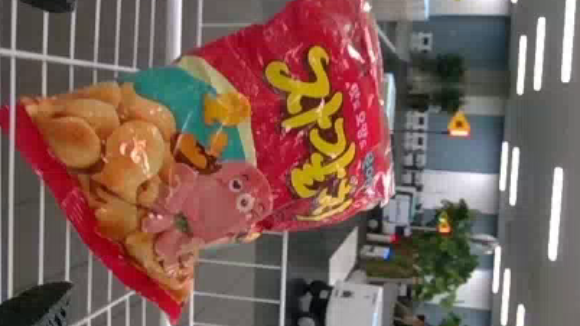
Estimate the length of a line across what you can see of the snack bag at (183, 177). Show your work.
Real span ≈ 20.7 cm
Endpoints: (71, 221), (380, 100)
Span in the image = √((380 - 71)² + (221 - 100)²) = 332 px
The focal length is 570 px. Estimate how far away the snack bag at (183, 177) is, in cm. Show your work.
Depth = focal length × real span / span in the image = 570 × 20.7 / 332 = 35.5 cm
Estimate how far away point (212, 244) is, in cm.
34.0
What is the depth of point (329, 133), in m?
0.348
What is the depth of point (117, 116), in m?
0.303
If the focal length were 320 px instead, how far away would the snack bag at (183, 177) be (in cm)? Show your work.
Depth = focal length × real span / span in the image = 320 × 20.7 / 332 = 20.0 cm
